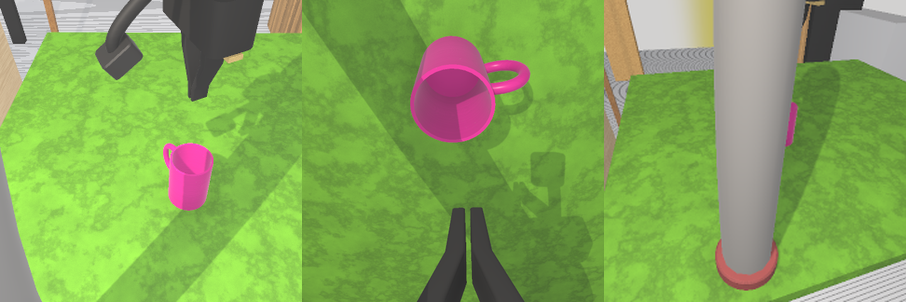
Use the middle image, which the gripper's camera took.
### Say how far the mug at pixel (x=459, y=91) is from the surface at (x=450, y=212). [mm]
About 199 mm, straight-line.

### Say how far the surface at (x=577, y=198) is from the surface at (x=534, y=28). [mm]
About 262 mm, straight-line.

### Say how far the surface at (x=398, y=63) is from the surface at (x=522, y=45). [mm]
About 131 mm, straight-line.

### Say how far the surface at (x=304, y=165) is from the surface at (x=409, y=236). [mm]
About 194 mm, straight-line.

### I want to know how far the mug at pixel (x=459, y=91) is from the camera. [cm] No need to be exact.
Somewhere near 30 cm.

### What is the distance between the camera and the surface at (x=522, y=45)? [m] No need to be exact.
0.27 m or so.

